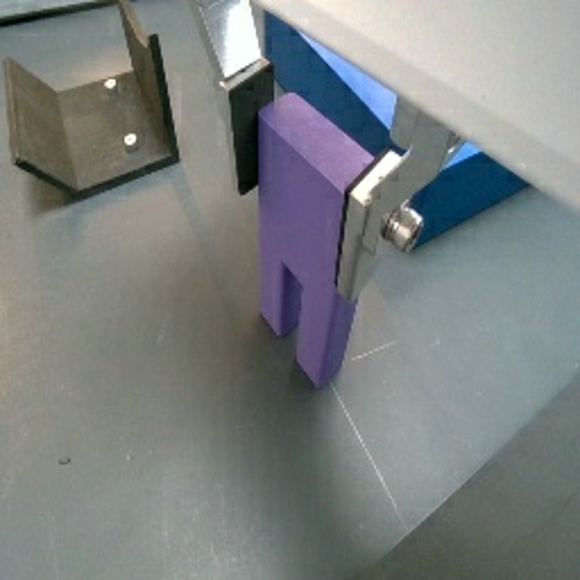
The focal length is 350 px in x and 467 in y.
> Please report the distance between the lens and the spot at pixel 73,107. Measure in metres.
about 0.31 m
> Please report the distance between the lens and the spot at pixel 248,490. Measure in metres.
about 0.17 m
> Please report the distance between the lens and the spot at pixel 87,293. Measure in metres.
about 0.22 m
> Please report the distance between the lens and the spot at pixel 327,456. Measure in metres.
about 0.18 m
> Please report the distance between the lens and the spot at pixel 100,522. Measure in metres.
about 0.16 m
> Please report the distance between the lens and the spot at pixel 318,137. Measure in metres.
about 0.14 m
